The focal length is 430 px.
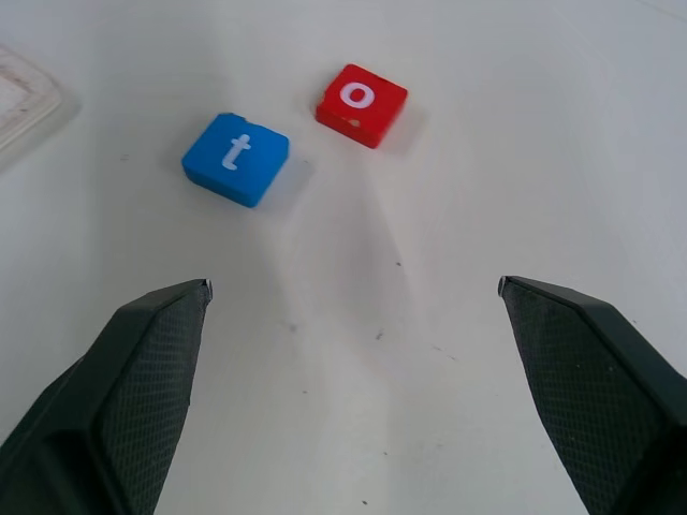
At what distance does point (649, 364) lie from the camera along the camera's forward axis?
63 mm

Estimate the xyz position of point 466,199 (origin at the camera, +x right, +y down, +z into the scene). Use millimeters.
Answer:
(53, -24, 173)

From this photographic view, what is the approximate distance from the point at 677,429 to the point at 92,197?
176 mm

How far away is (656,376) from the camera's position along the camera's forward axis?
0.061 m

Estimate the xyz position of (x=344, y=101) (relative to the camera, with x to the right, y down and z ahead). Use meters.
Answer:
(0.003, -0.065, 0.175)

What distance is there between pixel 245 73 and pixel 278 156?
5.5cm

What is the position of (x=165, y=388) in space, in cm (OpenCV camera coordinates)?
(-3.1, 2.4, 7.5)

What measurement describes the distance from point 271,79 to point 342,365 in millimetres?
128

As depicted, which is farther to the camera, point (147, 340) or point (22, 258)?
point (22, 258)

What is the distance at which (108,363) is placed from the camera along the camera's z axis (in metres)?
0.063

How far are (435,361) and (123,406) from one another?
10.7 centimetres

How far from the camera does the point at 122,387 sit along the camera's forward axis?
0.061 meters

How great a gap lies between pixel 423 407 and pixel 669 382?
8.7 centimetres

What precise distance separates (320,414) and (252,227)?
0.232ft

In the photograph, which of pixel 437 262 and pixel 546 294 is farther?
pixel 437 262

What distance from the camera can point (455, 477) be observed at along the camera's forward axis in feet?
0.426

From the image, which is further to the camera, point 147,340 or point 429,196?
point 429,196

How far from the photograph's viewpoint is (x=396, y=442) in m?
0.134

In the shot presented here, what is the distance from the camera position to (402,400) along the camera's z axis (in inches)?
5.47

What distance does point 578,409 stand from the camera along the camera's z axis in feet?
0.237

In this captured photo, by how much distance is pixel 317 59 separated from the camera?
7.70 inches
